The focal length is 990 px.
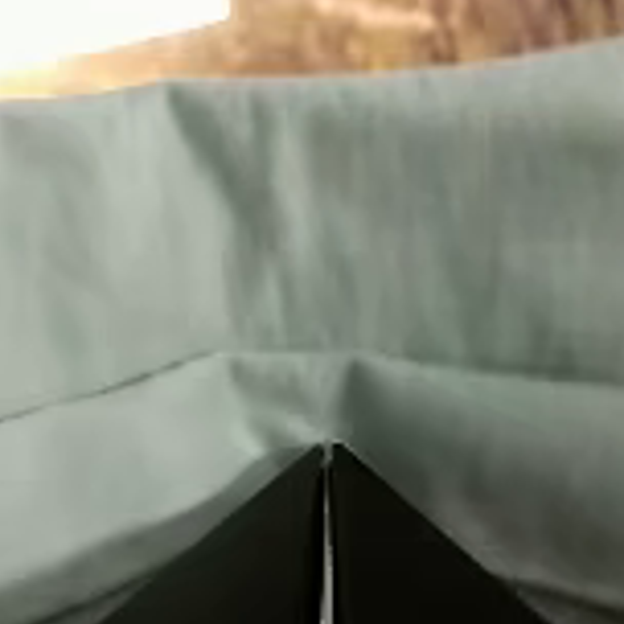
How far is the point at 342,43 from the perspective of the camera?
0.773 feet

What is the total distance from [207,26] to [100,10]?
0.024 m

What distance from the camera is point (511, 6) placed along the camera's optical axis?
0.857 feet

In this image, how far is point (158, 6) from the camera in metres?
0.209

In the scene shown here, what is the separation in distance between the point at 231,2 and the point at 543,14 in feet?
0.313

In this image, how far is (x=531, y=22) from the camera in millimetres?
266

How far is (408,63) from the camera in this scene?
247 millimetres

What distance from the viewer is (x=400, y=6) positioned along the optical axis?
244 mm

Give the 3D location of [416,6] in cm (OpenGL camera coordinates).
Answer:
(2.6, 7.6, -24.7)

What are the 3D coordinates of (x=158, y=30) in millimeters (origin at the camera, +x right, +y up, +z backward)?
(-32, 59, -209)

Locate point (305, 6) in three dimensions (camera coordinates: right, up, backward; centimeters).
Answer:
(-0.1, 7.1, -23.0)

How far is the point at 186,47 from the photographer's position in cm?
21.3

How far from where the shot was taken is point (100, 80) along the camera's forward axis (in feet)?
0.667

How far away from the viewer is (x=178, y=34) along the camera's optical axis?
0.212m
